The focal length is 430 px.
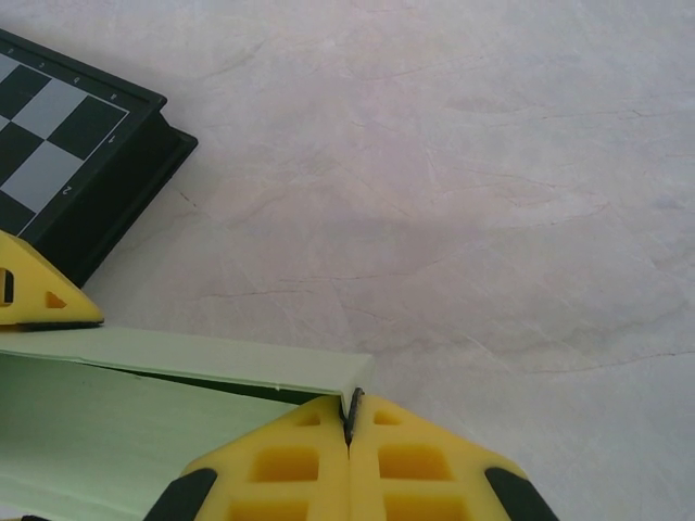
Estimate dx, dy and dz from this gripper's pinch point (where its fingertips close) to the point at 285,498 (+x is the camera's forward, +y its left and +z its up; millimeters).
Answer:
(-35, 9, 3)

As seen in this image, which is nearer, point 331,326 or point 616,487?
point 616,487

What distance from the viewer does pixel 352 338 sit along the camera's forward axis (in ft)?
0.719

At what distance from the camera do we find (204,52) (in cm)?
33.5

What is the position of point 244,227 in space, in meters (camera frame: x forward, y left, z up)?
(0.260, 0.059, 0.021)

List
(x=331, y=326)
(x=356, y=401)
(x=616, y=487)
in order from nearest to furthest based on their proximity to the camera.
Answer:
1. (x=356, y=401)
2. (x=616, y=487)
3. (x=331, y=326)

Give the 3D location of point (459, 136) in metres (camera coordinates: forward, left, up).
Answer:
(0.257, -0.071, 0.076)

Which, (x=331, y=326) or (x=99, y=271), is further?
(x=99, y=271)

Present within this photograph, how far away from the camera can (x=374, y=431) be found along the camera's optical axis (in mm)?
74

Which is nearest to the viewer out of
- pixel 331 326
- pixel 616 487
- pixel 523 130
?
pixel 616 487

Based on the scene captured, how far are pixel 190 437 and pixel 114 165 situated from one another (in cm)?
19.7

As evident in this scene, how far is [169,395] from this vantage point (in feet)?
0.378

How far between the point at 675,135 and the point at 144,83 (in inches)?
14.18

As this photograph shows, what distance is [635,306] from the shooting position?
0.199 m

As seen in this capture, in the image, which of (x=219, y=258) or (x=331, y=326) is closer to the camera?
(x=331, y=326)

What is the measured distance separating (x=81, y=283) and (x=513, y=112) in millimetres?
285

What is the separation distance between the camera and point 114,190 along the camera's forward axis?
0.259 metres

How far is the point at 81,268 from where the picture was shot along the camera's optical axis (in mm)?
263

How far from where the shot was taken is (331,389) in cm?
8.3

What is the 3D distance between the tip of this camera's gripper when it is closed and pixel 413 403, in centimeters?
11.7

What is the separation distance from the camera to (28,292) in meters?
0.118

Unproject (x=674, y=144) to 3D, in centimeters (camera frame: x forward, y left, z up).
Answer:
(22.9, -18.0, 6.3)

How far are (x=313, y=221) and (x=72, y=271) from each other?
5.96 inches

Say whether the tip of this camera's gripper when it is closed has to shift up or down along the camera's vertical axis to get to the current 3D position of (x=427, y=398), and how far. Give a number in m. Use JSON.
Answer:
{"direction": "down", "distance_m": 0.029}

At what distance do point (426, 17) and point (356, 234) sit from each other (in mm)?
179

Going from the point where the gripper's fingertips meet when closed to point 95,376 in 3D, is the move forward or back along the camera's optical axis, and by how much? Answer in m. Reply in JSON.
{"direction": "forward", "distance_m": 0.028}

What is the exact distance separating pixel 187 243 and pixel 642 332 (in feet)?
0.812
